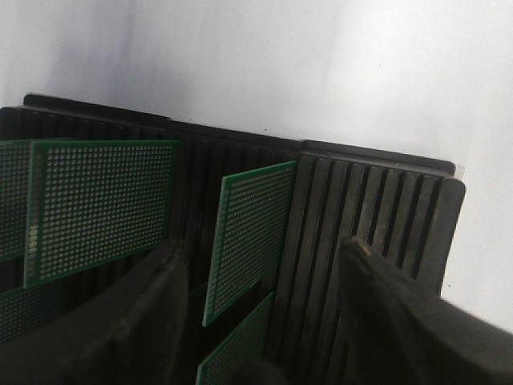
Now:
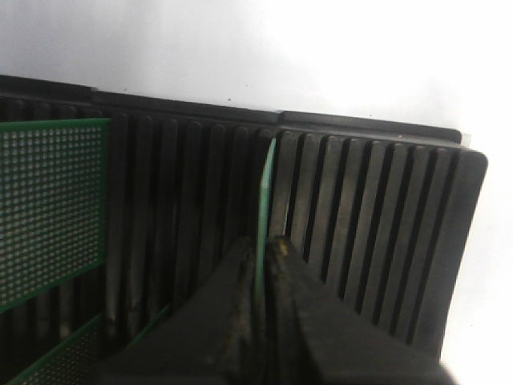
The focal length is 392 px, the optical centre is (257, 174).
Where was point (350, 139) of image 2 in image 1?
[353, 164]
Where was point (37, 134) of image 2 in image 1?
[129, 149]
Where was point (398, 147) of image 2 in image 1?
[391, 173]
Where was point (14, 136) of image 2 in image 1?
[115, 149]
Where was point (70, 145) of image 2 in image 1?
[152, 157]
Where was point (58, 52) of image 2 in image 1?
[145, 91]
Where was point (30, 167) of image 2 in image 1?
[122, 170]
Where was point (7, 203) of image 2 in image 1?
[110, 192]
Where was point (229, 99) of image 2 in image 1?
[265, 129]
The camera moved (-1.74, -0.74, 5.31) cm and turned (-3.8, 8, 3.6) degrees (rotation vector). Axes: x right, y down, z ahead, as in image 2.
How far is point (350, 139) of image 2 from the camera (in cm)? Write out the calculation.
In image 1: (353, 164)
Lens distortion: small
Without the rotation = (353, 164) rotated by (3.8, -8, -3.6) degrees = (295, 134)
Disparity in x = 295 - 350 = -55 px
Pixels from centre = 295 - 257 = 38 px
Depth = (focal length × move right - pixels from centre × move ahead) / disparity = (392 × (-1.74) - 38 × 5.31) / (-55) = (-682.08 - 201.78) / (-55) = -883.86 / (-55) = 16.1 cm
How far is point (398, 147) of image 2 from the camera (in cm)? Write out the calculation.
In image 1: (391, 173)
Lens distortion: small
Without the rotation = (391, 173) rotated by (3.8, -8, -3.6) degrees = (331, 141)
Disparity in x = 331 - 398 = -67 px
Pixels from centre = 331 - 257 = 74 px
Depth = (focal length × move right - pixels from centre × move ahead) / disparity = (392 × (-1.74) - 74 × 5.31) / (-67) = (-682.08 - 392.94) / (-67) = -1075.02 / (-67) = 16.0 cm
